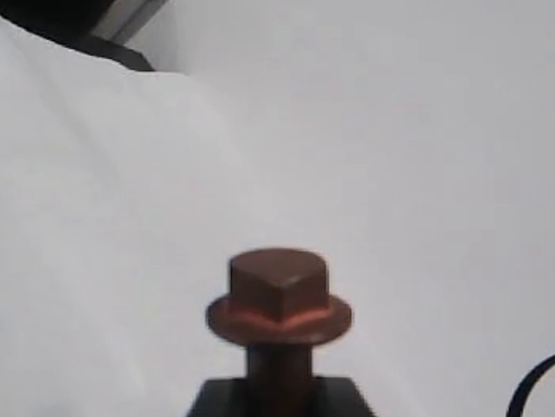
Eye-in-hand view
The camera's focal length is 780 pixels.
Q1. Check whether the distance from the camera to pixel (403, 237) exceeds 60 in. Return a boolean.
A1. false

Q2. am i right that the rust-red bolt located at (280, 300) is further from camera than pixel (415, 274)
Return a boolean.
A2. false

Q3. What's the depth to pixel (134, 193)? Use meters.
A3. 0.55 m or so.

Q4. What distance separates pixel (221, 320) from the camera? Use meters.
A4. It's roughly 0.10 m from the lens.

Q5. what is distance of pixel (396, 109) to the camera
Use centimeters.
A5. 71 cm.

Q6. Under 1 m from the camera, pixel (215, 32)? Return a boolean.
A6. true

